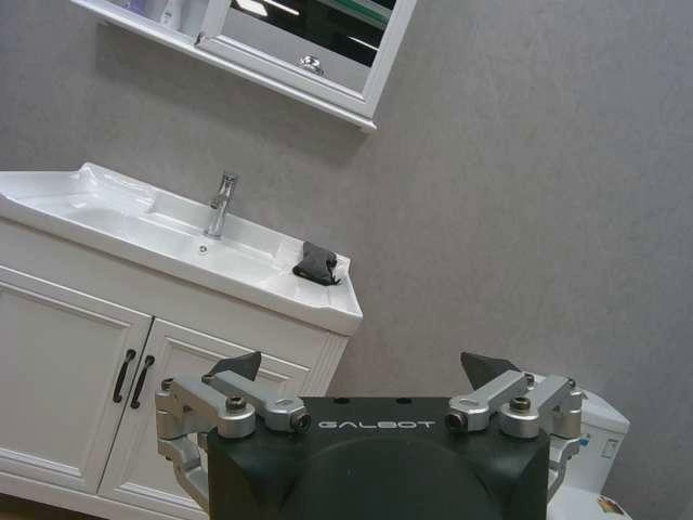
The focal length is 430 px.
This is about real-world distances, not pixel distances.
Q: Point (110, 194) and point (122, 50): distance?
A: 35.6 cm
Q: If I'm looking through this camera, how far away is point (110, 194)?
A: 106.2 cm
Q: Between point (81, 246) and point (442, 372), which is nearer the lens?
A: point (81, 246)
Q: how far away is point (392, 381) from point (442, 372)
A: 14.7 cm
